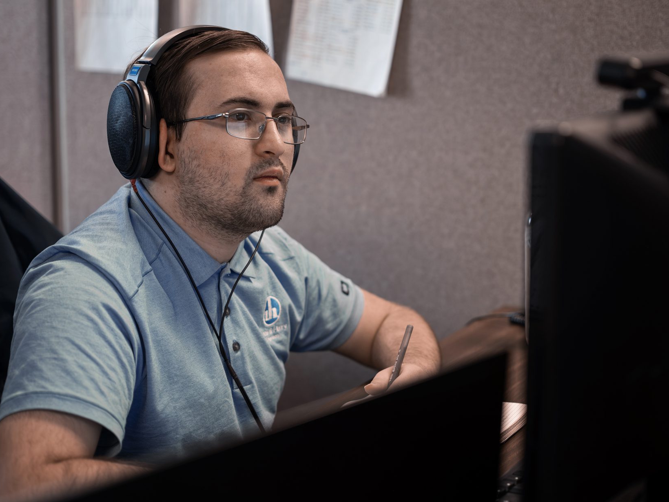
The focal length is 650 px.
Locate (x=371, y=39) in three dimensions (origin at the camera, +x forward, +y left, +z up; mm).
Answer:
(1369, -78, 448)

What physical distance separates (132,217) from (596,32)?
3.01ft

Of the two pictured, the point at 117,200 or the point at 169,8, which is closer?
the point at 117,200

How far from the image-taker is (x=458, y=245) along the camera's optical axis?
1385mm

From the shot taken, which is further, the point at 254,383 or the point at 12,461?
the point at 254,383

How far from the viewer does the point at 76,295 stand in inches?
29.2

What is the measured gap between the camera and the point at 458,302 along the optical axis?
1.40m

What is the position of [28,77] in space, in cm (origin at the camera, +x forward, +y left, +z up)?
(167, 78, 44)

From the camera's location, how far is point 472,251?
1375 millimetres

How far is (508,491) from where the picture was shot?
24.7 inches

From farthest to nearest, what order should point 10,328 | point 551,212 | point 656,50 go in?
point 656,50, point 10,328, point 551,212

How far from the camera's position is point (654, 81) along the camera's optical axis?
1.27 feet

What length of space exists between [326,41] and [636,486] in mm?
1175

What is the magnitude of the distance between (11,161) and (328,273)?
1.01 m

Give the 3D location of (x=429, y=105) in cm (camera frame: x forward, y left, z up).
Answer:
(136, -20, 31)

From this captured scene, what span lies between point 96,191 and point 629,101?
1.53 m

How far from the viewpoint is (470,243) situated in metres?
1.37

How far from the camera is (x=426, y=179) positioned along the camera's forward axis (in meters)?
1.39

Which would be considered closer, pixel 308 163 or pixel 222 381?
pixel 222 381

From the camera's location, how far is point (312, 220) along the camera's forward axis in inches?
59.9

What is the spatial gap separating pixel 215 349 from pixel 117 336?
157 mm

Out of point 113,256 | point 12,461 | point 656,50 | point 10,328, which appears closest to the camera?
point 12,461

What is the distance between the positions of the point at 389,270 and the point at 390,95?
38cm
